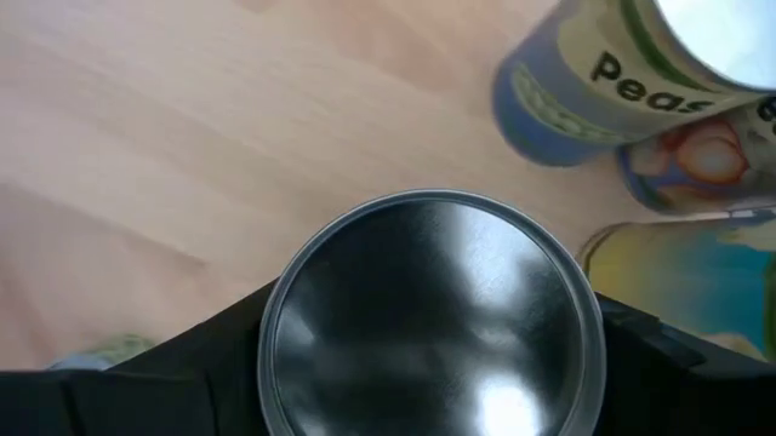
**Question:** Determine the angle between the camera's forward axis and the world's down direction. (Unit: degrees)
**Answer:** 9°

